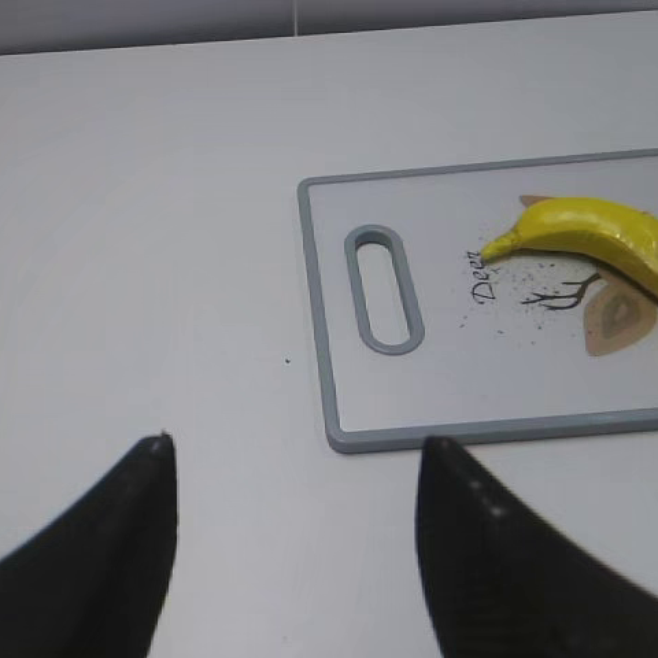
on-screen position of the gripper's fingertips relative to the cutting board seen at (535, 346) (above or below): Below
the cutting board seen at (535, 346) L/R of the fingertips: Right
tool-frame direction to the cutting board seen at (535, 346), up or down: Down
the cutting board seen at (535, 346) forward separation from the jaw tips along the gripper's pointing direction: 27.1 centimetres
